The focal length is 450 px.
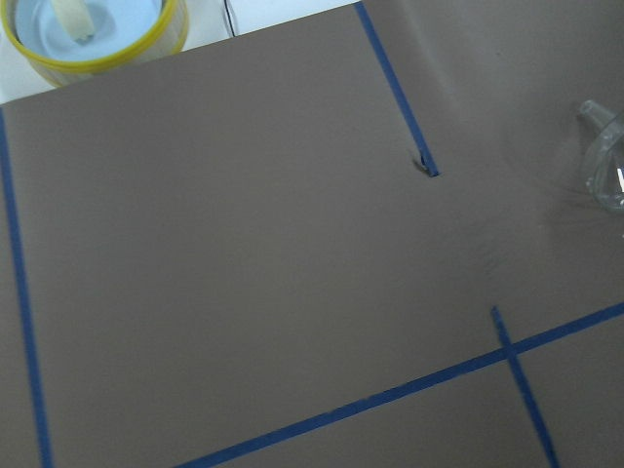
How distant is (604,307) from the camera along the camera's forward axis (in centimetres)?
41.7

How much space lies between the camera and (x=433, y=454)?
0.38 m

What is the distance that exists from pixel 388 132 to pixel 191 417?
0.33 metres

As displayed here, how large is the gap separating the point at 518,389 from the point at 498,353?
3.4 cm

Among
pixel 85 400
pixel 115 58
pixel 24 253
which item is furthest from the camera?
pixel 115 58

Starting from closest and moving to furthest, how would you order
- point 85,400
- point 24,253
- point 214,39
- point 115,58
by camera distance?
point 85,400, point 24,253, point 115,58, point 214,39

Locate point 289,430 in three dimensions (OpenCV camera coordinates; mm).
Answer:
(-20, 167, 388)

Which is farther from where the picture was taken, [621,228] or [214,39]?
[214,39]

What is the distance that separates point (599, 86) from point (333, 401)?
42.7 cm

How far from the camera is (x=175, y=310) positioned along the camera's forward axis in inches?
16.34

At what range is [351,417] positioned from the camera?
390 mm

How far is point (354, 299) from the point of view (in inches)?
16.44

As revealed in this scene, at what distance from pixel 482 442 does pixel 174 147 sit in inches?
15.58

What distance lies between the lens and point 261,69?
18.98 inches

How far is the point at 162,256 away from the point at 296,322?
5.58 inches

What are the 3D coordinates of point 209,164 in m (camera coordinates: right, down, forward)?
(-0.103, -0.072, 0.454)

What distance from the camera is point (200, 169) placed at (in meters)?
0.45

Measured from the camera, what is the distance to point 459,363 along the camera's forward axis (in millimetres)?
403

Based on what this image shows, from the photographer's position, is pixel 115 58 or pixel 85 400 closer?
pixel 85 400

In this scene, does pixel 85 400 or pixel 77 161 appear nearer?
pixel 85 400

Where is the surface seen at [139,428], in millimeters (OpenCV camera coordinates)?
(-148, 165, 388)

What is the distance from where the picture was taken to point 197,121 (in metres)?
0.47

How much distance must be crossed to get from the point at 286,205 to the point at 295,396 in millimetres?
177
